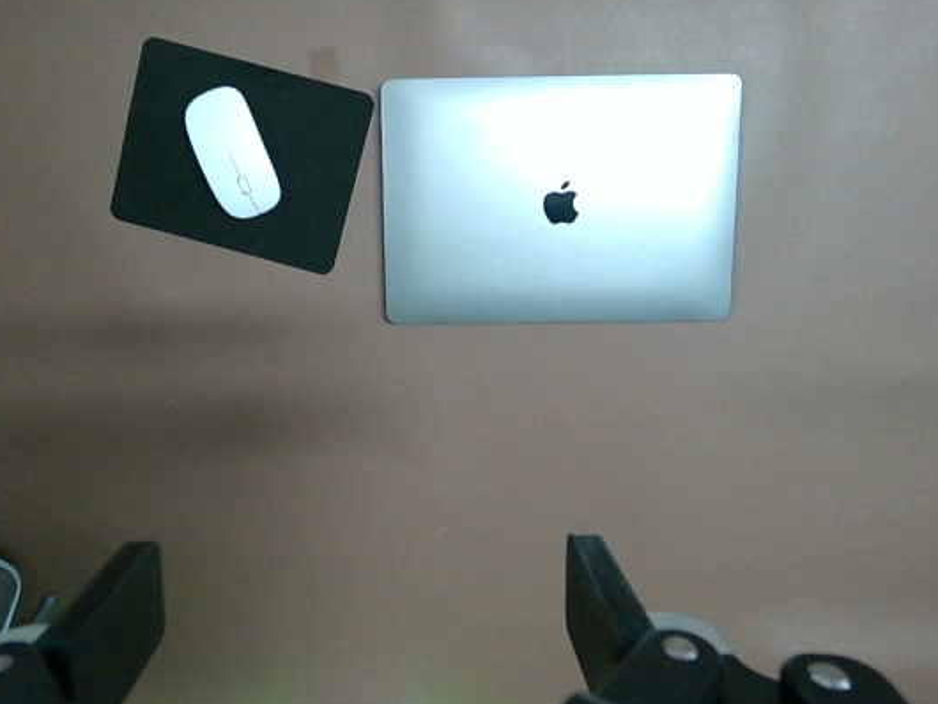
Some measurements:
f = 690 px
Prompt: Guess the length of the laptop.
Response: 30.3 centimetres

Prompt: Any idea how wide the laptop is?
Response: 20.9 centimetres

